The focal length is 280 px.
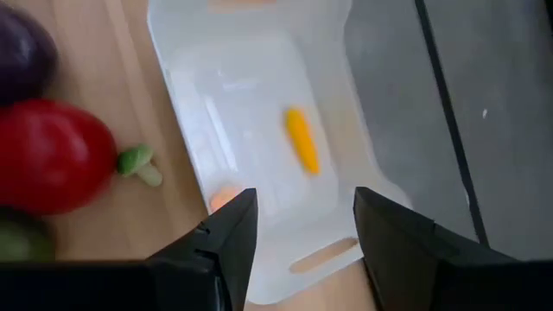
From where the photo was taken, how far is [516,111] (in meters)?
0.452

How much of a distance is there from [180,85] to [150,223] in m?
0.114

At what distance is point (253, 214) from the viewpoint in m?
0.095

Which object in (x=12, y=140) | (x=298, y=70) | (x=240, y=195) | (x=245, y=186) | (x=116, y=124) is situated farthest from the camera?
(x=298, y=70)

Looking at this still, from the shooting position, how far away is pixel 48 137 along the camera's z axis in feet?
0.508

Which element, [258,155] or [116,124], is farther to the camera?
[258,155]

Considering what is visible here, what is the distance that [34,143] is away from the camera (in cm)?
15.3

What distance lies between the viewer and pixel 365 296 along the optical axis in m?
0.294

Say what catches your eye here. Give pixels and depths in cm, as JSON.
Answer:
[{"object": "white bin", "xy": [258, 137], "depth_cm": 25.5}]

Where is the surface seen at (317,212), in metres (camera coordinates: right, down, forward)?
(0.040, 0.053, 0.270)

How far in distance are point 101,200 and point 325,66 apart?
211mm

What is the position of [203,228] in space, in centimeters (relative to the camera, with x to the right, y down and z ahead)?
(-1.9, 1.9, 7.5)

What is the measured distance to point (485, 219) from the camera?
0.431 metres

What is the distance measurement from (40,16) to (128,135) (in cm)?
10.3

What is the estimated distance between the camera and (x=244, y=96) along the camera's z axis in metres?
0.252

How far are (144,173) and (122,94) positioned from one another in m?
0.066

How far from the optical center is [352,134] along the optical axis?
240mm
